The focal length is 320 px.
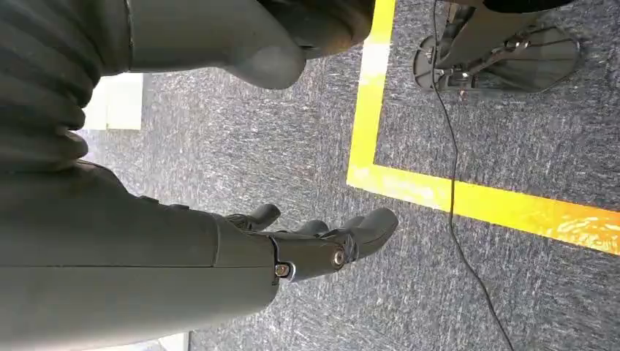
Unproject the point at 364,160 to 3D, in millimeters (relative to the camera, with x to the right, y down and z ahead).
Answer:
(130, -43, 771)

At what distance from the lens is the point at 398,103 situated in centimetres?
71.0

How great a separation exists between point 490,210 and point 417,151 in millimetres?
185

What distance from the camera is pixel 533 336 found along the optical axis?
0.57m

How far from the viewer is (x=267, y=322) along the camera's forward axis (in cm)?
101.4

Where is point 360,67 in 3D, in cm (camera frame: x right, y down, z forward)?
(12.1, -26.7, 76.3)

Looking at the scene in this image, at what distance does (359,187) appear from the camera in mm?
782

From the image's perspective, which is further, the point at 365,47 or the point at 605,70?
the point at 365,47

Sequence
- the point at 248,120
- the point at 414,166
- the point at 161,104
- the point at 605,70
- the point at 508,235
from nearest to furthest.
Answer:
the point at 605,70 < the point at 508,235 < the point at 414,166 < the point at 248,120 < the point at 161,104

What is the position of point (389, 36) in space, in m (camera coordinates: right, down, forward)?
(0.178, -0.321, 0.715)

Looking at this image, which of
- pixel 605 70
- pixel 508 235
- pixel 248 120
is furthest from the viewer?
pixel 248 120

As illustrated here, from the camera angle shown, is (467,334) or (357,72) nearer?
(467,334)

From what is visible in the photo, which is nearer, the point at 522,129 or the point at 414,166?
the point at 522,129

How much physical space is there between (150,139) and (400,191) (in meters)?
1.16

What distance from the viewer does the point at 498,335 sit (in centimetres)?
60.7

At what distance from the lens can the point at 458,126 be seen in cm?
63.4

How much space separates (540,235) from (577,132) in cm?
18.5

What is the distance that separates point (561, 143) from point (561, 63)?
0.13 m

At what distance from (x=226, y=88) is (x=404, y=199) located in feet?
2.32

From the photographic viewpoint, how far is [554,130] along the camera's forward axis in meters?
0.54

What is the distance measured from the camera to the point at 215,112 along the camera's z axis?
1113 millimetres

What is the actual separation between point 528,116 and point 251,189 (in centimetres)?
75.1

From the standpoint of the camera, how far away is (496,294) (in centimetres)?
60.7
